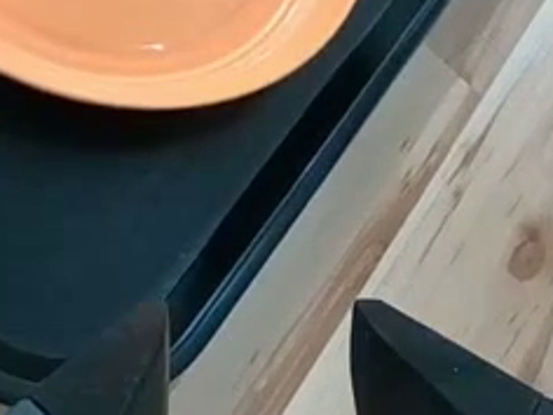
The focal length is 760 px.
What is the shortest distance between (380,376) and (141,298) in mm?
226

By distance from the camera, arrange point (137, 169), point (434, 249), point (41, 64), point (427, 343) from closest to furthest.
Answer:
point (427, 343) → point (41, 64) → point (137, 169) → point (434, 249)

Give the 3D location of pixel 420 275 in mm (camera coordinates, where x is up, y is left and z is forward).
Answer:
(-32, -68, 372)

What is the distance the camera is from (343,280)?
35.4 centimetres

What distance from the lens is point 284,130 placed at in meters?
0.358

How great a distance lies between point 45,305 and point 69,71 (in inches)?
3.72

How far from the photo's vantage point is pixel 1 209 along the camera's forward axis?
29.4 centimetres

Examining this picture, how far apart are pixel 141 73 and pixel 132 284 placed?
9.0 cm

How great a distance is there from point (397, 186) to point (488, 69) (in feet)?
0.325

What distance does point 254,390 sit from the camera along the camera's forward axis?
32.0 cm

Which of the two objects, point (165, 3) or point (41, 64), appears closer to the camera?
point (41, 64)

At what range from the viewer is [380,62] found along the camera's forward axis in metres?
0.391

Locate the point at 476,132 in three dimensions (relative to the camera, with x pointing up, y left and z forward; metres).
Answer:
(0.040, -0.104, 0.412)

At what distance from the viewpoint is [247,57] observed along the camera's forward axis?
34.2 centimetres

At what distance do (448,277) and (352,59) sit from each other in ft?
0.385

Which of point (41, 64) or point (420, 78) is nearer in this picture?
point (41, 64)

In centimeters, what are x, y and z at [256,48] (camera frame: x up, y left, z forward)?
(7.3, 1.0, 34.9)

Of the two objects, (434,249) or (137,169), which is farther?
(434,249)

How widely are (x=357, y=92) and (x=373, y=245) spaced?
2.98 inches

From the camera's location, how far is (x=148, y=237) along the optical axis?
317 millimetres

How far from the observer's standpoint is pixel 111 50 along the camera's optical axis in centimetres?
32.8

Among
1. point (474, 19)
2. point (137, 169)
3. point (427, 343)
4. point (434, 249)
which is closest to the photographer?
point (427, 343)

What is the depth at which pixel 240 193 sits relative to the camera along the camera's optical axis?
340 millimetres
